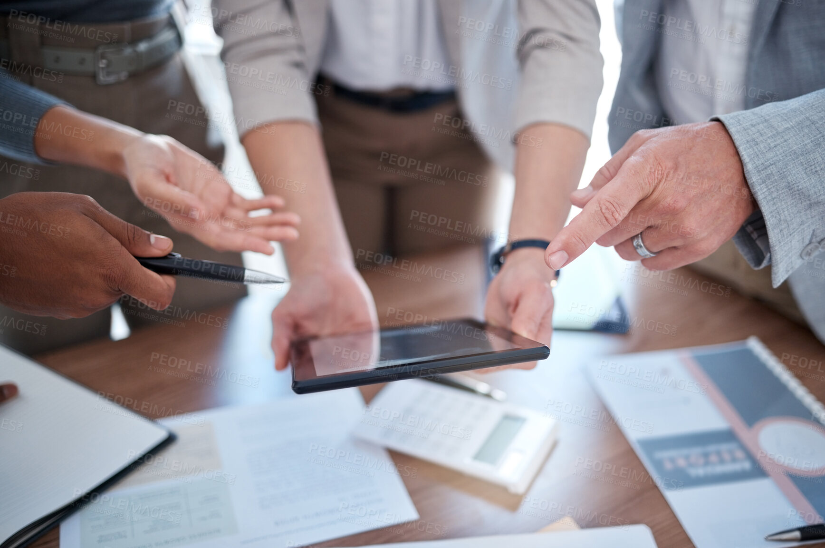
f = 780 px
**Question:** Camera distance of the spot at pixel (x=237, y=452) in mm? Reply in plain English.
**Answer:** 712 mm.

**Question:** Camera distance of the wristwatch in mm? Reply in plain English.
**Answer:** 775 mm.

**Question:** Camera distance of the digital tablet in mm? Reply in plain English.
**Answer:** 632 mm.

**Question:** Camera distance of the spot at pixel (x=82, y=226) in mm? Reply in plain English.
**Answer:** 514 mm.

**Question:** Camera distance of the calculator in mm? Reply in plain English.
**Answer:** 720 mm.

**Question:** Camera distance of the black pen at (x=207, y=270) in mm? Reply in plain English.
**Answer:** 562 mm.

